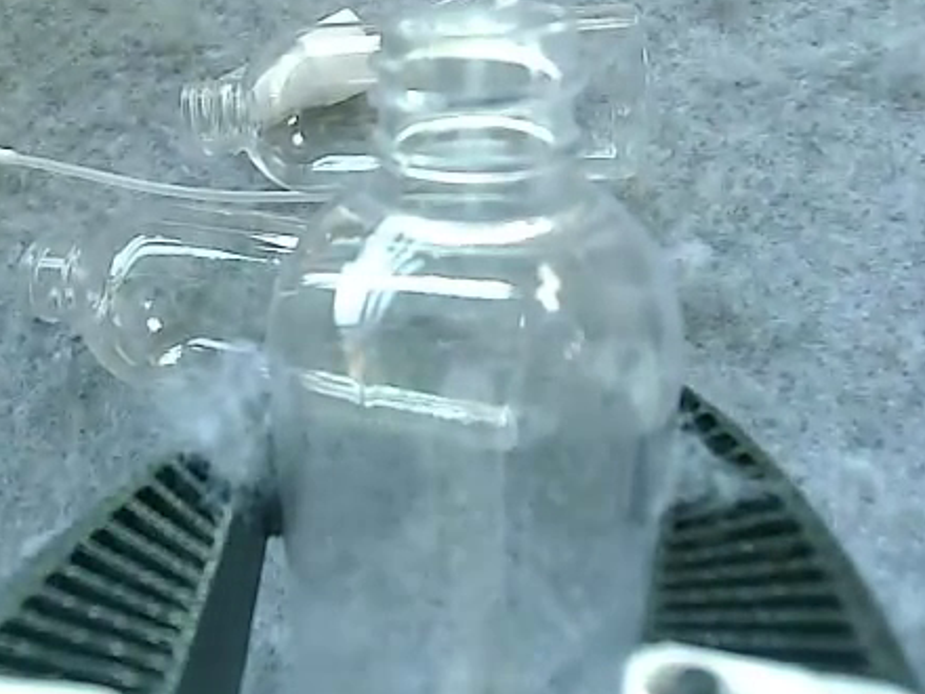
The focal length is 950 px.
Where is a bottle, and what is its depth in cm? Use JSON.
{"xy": [167, 295], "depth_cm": 23.1}
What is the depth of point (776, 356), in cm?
20.4
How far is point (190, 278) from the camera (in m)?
0.233
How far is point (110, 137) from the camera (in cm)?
26.9
